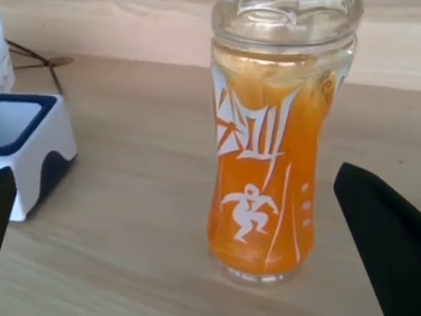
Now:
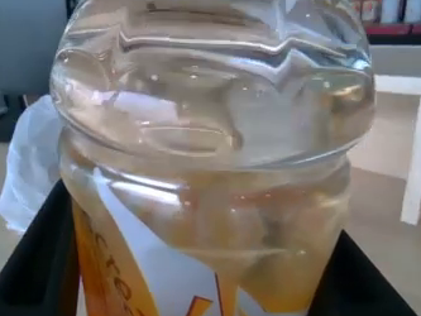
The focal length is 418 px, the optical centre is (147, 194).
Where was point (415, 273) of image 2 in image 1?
hidden
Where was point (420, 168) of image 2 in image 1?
hidden
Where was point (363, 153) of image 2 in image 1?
[196, 46]
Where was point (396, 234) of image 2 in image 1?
hidden
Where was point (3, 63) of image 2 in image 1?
out of view
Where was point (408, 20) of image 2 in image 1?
out of view
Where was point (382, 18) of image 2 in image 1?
out of view
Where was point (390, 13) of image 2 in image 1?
out of view
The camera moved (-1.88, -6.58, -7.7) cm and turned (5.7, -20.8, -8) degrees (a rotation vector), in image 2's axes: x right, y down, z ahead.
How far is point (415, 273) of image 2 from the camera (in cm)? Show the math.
Same point in image 1: hidden, so can't triangulate
Depth by eye ≈ 43.2 cm
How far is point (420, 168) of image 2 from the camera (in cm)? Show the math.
Same point in image 1: hidden, so can't triangulate
Depth by eye ≈ 46.8 cm
